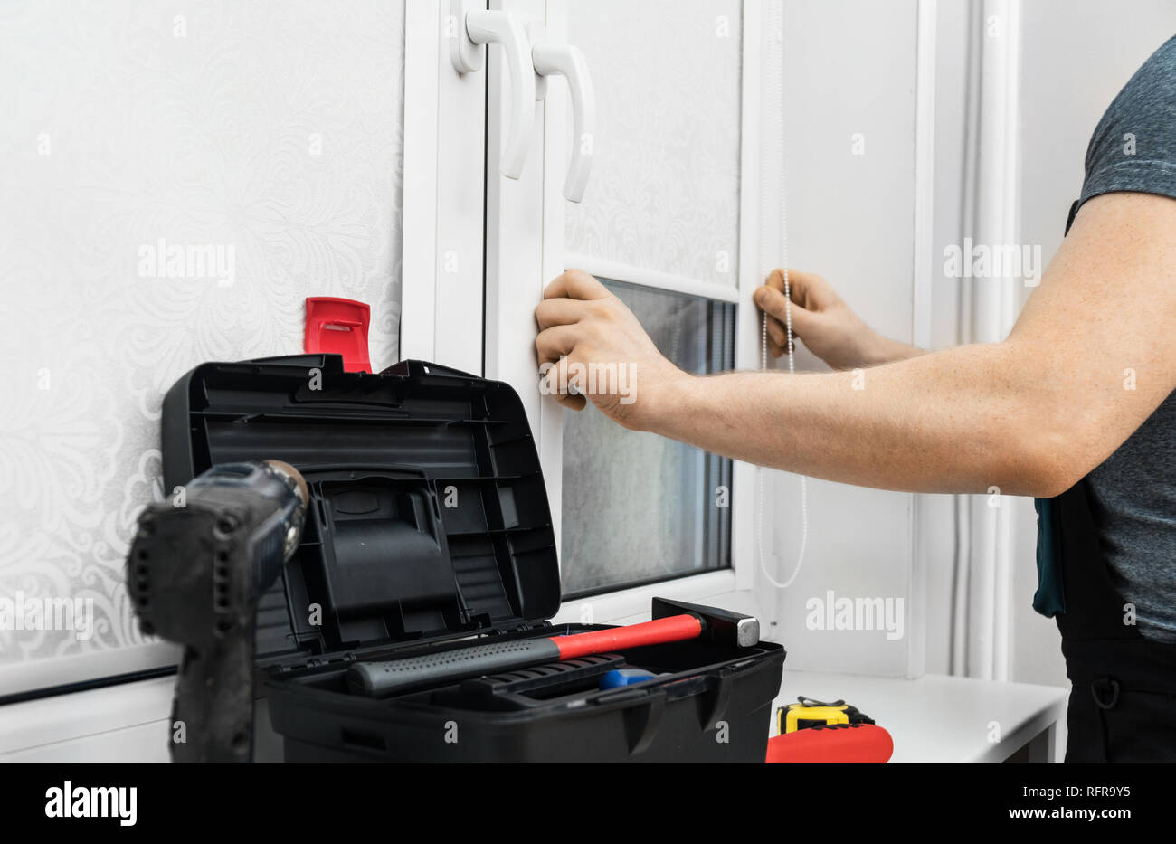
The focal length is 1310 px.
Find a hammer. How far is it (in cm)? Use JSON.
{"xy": [552, 648], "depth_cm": 92.4}
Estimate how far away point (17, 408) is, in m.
0.836
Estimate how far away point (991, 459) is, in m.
0.973
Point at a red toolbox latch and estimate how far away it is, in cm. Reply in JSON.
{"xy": [339, 330], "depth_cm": 101.5}
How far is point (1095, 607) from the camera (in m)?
1.172
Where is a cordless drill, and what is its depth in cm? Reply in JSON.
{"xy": [214, 593], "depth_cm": 67.8}
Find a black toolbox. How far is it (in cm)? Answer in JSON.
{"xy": [440, 575], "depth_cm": 98.4}
